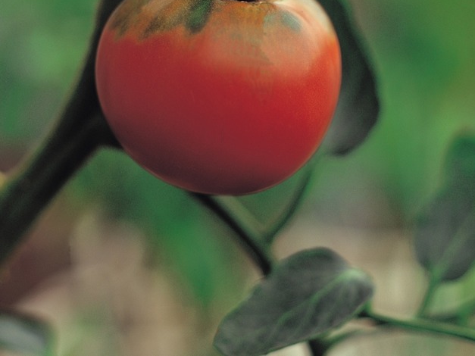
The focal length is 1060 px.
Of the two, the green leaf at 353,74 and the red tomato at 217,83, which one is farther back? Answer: Looks like the green leaf.
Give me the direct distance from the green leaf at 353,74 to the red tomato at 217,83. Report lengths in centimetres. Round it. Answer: They're about 9 centimetres apart.
